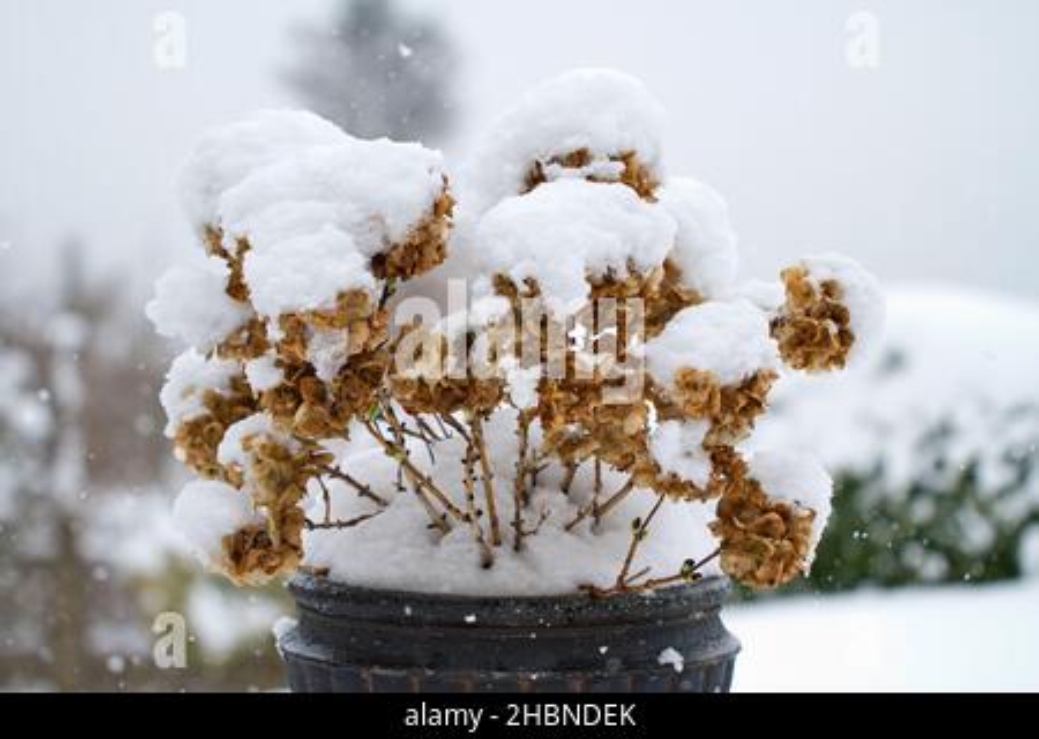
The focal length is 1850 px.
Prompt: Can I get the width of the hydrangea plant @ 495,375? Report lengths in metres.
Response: 0.595m

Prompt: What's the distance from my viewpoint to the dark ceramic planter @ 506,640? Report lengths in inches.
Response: 61.7in

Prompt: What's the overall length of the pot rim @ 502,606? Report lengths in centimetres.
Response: 37.0cm

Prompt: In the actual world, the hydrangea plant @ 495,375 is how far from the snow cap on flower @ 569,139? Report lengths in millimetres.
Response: 237mm

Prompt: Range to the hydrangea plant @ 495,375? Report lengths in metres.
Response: 1.467m

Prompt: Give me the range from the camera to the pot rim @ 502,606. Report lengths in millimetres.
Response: 1566mm

